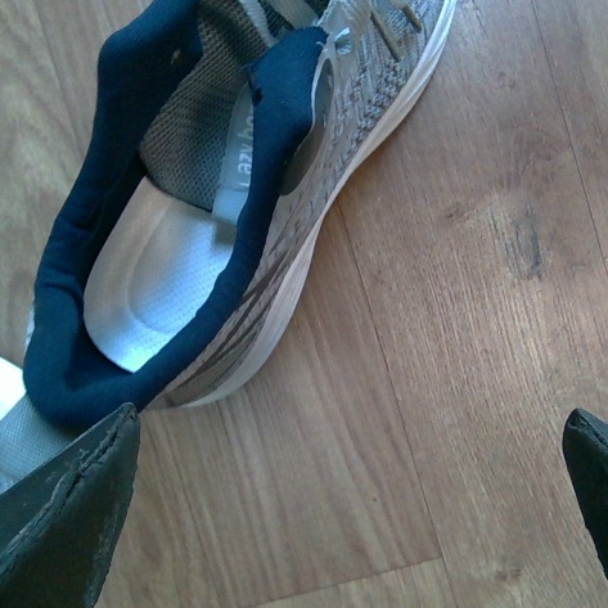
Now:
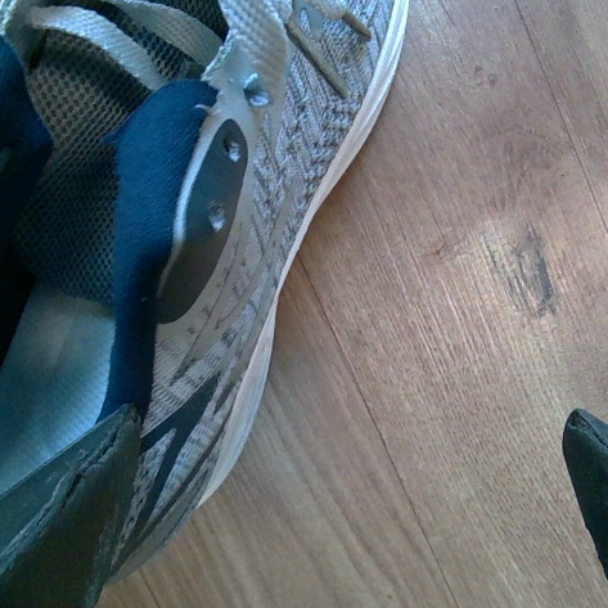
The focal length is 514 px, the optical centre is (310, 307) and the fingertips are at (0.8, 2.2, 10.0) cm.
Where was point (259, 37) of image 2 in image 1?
[354, 1]
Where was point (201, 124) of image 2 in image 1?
[319, 54]
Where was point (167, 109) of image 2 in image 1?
[298, 44]
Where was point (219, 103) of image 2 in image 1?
[326, 44]
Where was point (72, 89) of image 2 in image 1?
[211, 35]
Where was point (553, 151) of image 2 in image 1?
[554, 146]
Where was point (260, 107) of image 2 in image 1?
[343, 55]
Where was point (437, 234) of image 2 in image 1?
[452, 201]
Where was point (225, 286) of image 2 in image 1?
[311, 178]
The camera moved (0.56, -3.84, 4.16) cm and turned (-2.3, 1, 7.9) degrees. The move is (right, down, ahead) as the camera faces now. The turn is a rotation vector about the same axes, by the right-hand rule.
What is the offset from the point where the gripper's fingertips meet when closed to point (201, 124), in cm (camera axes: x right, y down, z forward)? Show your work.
Match in image 1: (319, 54)
Lens distortion: small
Without the rotation = (319, 54) rotated by (2.3, -1, -7.9) degrees = (273, 30)
Shift in y = 30 - 124 = -94 px
Pixels from centre = 30 - 307 = -277 px
Depth = (focal length * move down - pixels from centre * move ahead) / shift = (514 * (-3.84) - (-277) * 4.16) / (-94) = (-1973.76 - (-1152.32)) / (-94) = -821.44 / (-94) = 8.7 cm
Right of the camera = (x - centre x) * depth / focal length = (201 - 310) * 8.7 / 514 = -1.8 cm
Down from the camera = (y - centre y) * depth / focal length = (124 - 307) * 8.7 / 514 = -3.1 cm
From the fingertips = (right, down, depth) - fingertips = (-1.8, -3.1, 8.7) - (0.8, 2.2, 10.0) = (-2.6, -5.3, -1.3) cm
Would the fingertips close on that exact spot? no
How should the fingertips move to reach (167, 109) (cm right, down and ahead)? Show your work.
Match in image 1: (298, 44)
Lens distortion: small
Without the rotation = (298, 44) rotated by (2.3, -1, -7.9) degrees = (250, 22)
Shift in y = 22 - 109 = -87 px
Pixels from centre = 22 - 307 = -285 px
Depth = (focal length * move down - pixels from centre * move ahead) / shift = (514 * (-3.84) - (-285) * 4.16) / (-87) = (-1973.76 - (-1185.6)) / (-87) = -788.16 / (-87) = 9.1 cm
Right of the camera = (x - centre x) * depth / focal length = (167 - 310) * 9.1 / 514 = -2.5 cm
Down from the camera = (y - centre y) * depth / focal length = (109 - 307) * 9.1 / 514 = -3.5 cm
From the fingertips = (right, down, depth) - fingertips = (-2.5, -3.5, 9.1) - (0.8, 2.2, 10.0) = (-3.3, -5.7, -0.9) cm
Would the fingertips close on that exact spot? no
